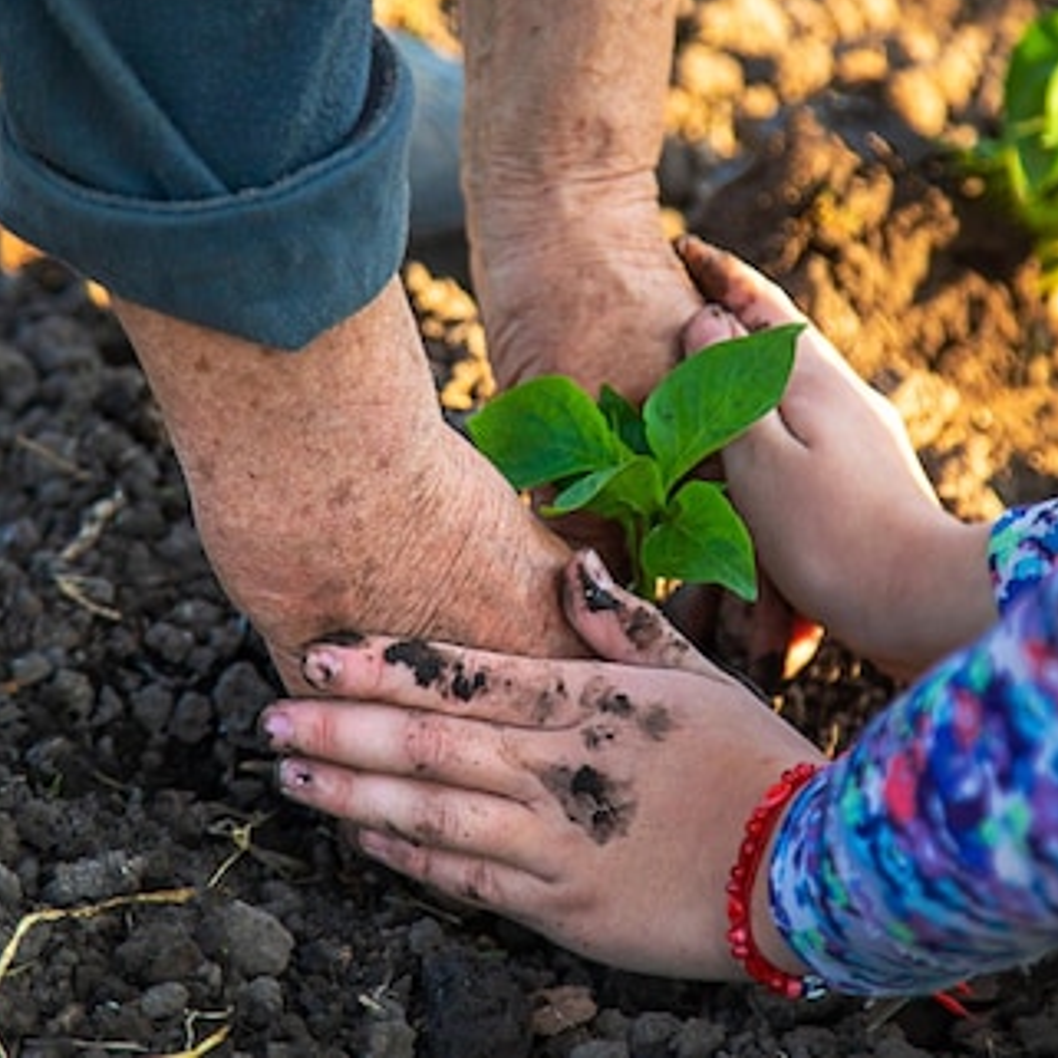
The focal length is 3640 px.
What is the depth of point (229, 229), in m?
0.819
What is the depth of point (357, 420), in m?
0.886
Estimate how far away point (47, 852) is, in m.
0.943
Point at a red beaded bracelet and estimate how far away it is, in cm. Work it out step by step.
Location: (749, 878)
Edges: (766, 987), (782, 772)
Size in the image = √((782 − 766)² + (987 − 772)²) = 216 px
Physical size ≈ 5.3 cm
Distance from the camera = focal length × physical size / size in the image = 3640 × 5.3 / 216 = 89.3 cm
